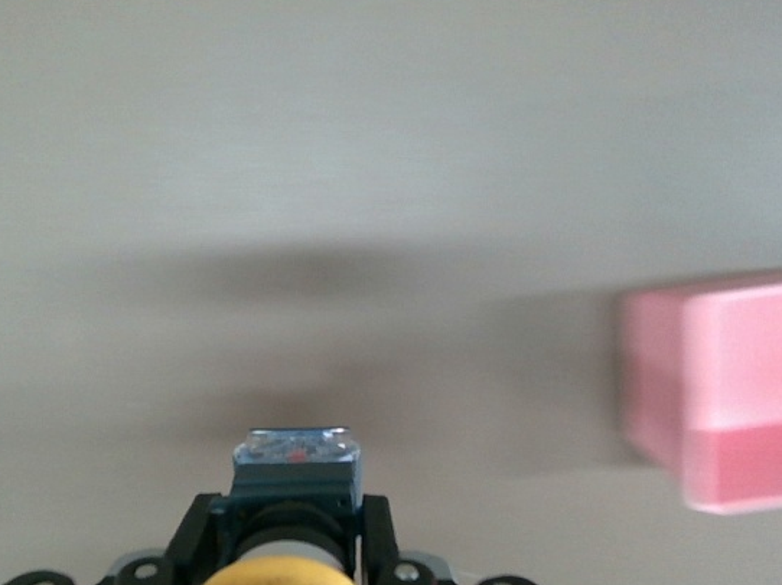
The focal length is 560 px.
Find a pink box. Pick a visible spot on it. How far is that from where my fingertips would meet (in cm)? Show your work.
Where the fingertips would meet: pixel (294, 529), depth ≈ 16.4 cm
Pink box: pixel (726, 414), depth ≈ 33.5 cm
Ahead = object depth - fingertip depth = 33.5 - 16.4 = 17.1 cm
Right of the fingertips ≈ 25.0 cm
Down from the fingertips ≈ -0.6 cm
Distance = √(ahead² + right² + down²) = √(17.1² + 25.0² + (-0.6)²) = 30.3 cm
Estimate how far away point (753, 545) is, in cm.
35.2
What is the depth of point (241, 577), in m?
0.107
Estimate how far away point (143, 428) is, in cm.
32.0
